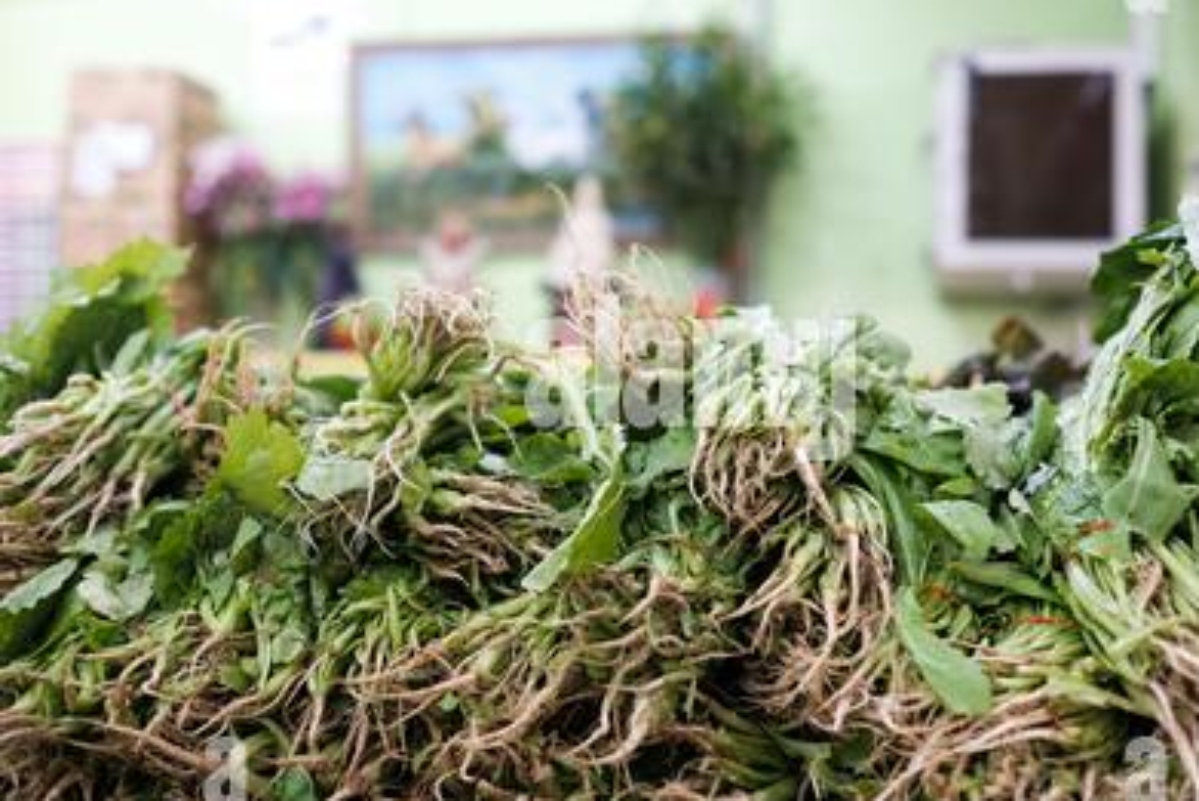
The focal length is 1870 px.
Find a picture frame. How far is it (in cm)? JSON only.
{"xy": [486, 136], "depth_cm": 487.8}
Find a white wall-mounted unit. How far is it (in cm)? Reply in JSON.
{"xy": [1038, 167], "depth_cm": 447.2}
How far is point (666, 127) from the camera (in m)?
4.626
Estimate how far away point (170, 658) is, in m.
2.134
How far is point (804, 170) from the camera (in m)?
4.906
